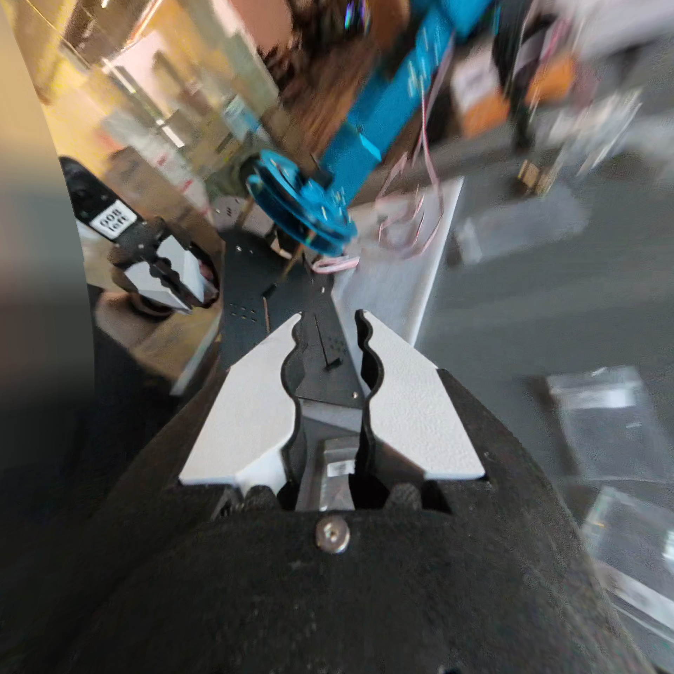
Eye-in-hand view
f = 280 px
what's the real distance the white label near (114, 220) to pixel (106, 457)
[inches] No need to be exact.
11 inches.
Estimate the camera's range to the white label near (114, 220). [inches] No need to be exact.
12 inches.
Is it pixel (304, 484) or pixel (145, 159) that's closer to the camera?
Pixel (304, 484).
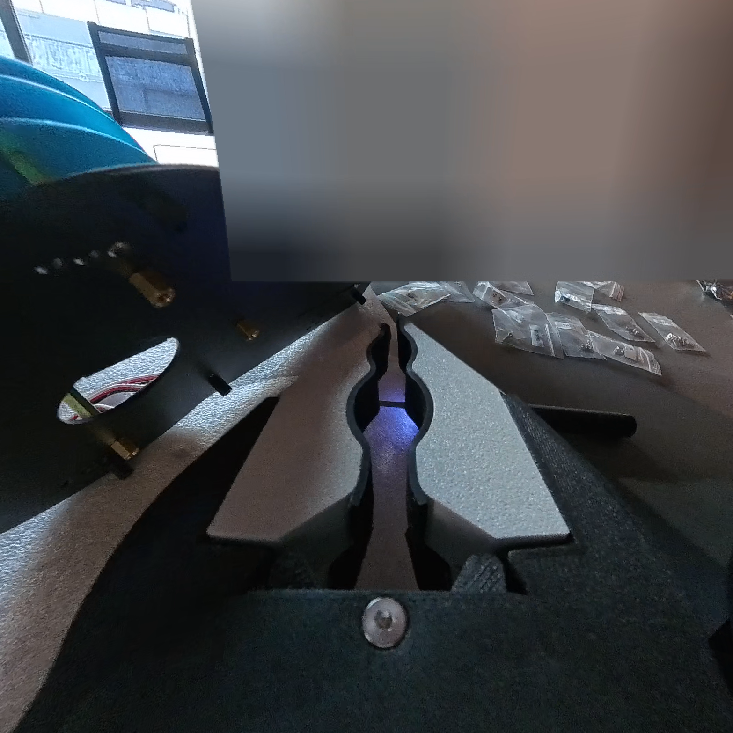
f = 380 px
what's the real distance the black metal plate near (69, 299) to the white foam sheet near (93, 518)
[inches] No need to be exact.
5 inches.
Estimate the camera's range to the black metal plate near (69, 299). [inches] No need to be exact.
4 inches.
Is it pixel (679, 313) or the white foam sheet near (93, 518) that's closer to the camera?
The white foam sheet near (93, 518).
